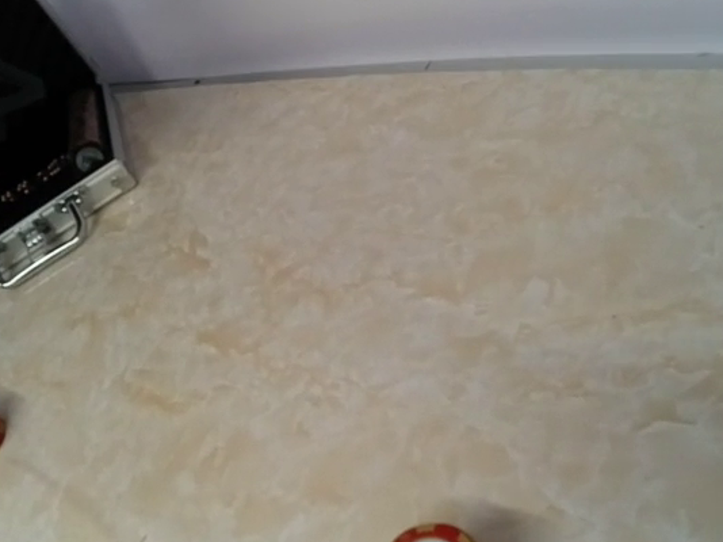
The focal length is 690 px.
i need the depth for the point at (x=94, y=81)
Report lengths in meters. Around 0.724 metres.
What's the depth to the point at (x=619, y=106) (meters)? Its depth is about 0.437 metres.
Which would the camera see as farther away: the point at (x=150, y=390) or the point at (x=39, y=237)? It would be the point at (x=39, y=237).
How distant is the point at (x=132, y=178) from the point at (x=150, y=390) (meters)? Approximately 0.245 metres.
I want the depth gap: how far behind the point at (x=570, y=247) is the point at (x=132, y=178) (meters)? 0.219 metres farther.
For this image, determine the depth of the point at (x=211, y=95). Report lengths in meters. About 0.666 metres.
Roughly how far is the point at (x=619, y=106) from the point at (x=211, y=95) in the actual scene (meters)? Just about 0.399 metres.
